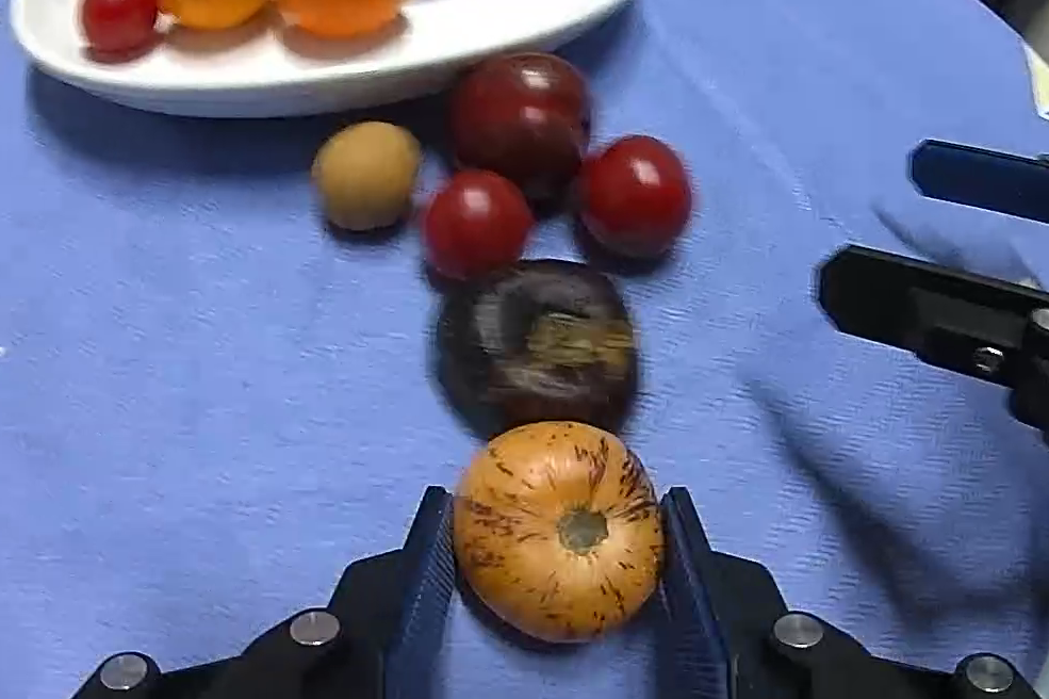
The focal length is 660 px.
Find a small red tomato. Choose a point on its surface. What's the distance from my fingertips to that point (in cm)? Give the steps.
Where the fingertips would meet: at (557, 510), depth ≈ 13.1 cm
Small red tomato: at (636, 193), depth ≈ 15.6 cm
Forward = object depth − fingertip depth = 15.6 − 13.1 = 2.5 cm
Right of the fingertips ≈ 1.9 cm
Down from the fingertips ≈ -7.0 cm
Straight-line distance = √(forward² + right² + down²) = √(2.5² + 1.9² + (-7.0)²) = 7.7 cm
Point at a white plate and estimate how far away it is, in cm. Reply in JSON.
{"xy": [398, 64], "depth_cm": 15.0}
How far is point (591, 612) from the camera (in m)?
0.11
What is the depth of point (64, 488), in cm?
11.7
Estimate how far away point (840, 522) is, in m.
0.15
